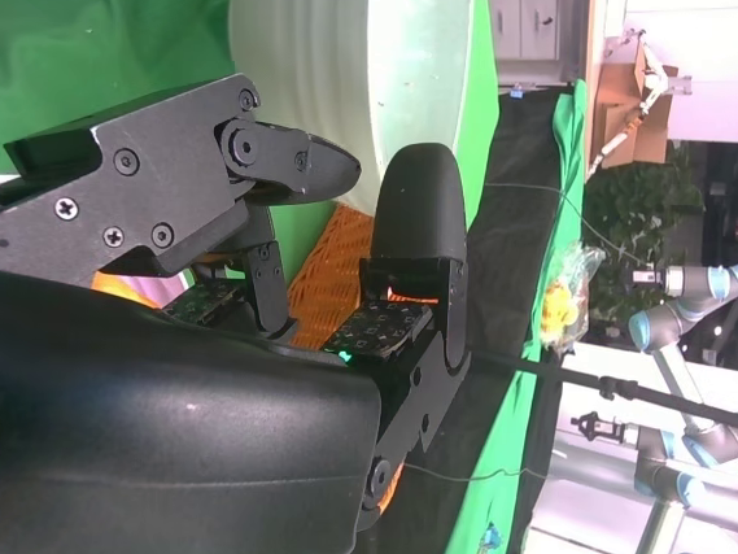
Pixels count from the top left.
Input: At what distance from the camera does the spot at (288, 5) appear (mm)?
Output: 215
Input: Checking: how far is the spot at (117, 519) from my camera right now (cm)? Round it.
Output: 6
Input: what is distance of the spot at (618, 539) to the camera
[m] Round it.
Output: 1.60
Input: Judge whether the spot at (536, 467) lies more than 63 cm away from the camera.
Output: Yes.
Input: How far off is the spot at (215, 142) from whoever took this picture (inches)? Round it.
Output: 5
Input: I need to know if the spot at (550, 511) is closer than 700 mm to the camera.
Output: No.
